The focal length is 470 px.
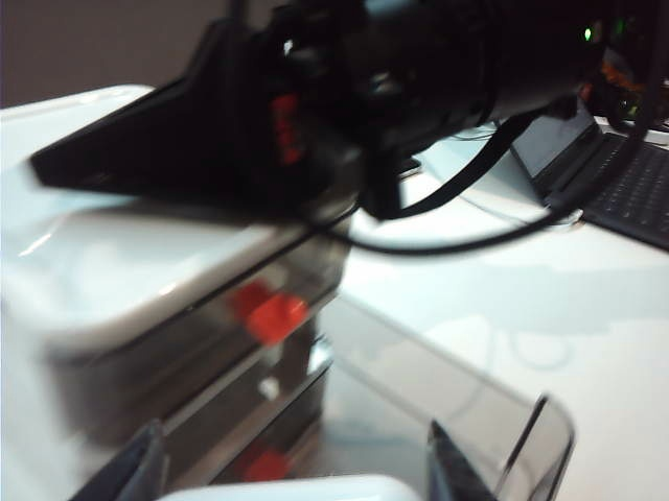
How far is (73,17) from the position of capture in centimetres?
47.2

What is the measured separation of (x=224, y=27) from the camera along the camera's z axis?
152mm

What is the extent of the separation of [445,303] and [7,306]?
298mm

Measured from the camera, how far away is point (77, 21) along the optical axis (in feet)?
1.565

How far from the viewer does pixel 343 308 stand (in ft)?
1.160

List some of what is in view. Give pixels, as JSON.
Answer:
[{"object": "whitish earphone case", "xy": [282, 488]}]

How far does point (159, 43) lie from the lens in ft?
1.817

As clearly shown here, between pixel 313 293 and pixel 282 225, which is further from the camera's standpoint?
pixel 313 293

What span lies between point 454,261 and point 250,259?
0.950 feet

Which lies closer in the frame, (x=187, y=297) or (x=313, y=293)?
(x=187, y=297)

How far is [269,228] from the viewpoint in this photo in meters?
0.162

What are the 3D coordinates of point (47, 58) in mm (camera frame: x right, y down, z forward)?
(-295, -193, 474)

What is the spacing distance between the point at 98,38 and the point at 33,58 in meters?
0.069

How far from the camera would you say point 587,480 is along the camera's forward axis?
0.869ft

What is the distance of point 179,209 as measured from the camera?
0.539 ft

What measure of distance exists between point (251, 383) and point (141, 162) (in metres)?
0.114

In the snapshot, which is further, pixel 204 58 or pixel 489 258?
pixel 489 258

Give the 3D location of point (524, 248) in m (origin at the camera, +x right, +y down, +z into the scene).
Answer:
(0.168, -0.003, 0.442)
